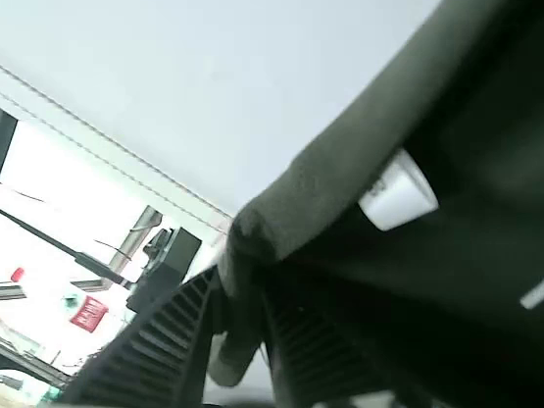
Give an estimate of the distance between the spot at pixel 200,117 and the spot at pixel 132,338.
(A) 0.72 m
(B) 1.06 m
(C) 1.56 m
(D) 0.49 m
-> (D)
I need the actual distance from the spot at pixel 127,13 to the spot at pixel 237,154, not the on-screen one.
(A) 0.21 m
(B) 0.12 m
-> (A)
please estimate depth for the spot at pixel 237,154
(A) 1.09 m
(B) 0.58 m
-> (B)
What distance separates the spot at pixel 363,374 from the spot at pixel 152,401?
(A) 0.04 m
(B) 0.02 m
-> (A)
Of the spot at pixel 127,13 and the spot at pixel 86,214, which is a longer way from the camera?
(A) the spot at pixel 127,13
(B) the spot at pixel 86,214
-> (B)
distance camera the spot at pixel 200,117
(A) 0.56 m
(B) 0.32 m
-> (A)
Is the gap between the camera and the spot at pixel 132,338 smaller than 0.2 m?
(A) No
(B) Yes
-> (B)
Say the depth of the spot at pixel 363,374.
(A) 0.16 m
(B) 0.09 m
-> (B)
